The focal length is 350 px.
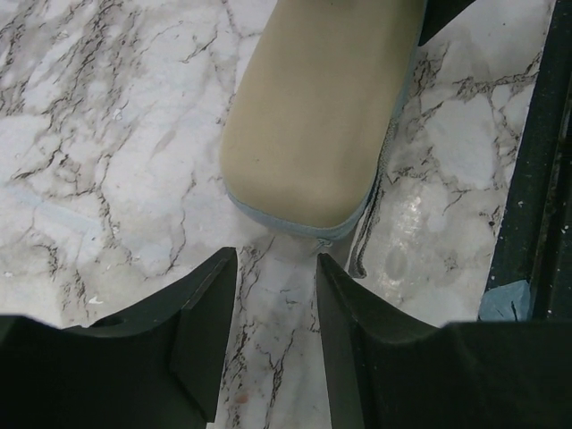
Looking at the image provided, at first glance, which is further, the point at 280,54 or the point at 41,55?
the point at 41,55

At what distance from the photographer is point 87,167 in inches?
7.36

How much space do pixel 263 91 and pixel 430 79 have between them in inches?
4.56

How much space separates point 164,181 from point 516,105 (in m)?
0.203

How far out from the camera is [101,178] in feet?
0.608

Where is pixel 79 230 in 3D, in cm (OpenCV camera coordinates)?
(-10.7, 0.6, 17.7)

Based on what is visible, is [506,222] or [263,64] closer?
[263,64]

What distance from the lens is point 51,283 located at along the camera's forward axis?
0.556 feet

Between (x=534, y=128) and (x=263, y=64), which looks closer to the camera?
(x=263, y=64)

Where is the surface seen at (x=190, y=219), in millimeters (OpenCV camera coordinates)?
(-50, 0, 179)

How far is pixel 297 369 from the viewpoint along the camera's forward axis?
16.0 cm

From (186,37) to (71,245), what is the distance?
0.452 feet

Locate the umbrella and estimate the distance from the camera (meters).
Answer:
(313, 134), 0.137 meters

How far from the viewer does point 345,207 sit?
0.133m

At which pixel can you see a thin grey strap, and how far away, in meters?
(368, 224), 0.179 meters

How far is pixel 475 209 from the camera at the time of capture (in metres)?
0.182

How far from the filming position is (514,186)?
0.188m

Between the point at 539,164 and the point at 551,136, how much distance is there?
0.020 m

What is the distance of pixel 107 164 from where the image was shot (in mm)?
187
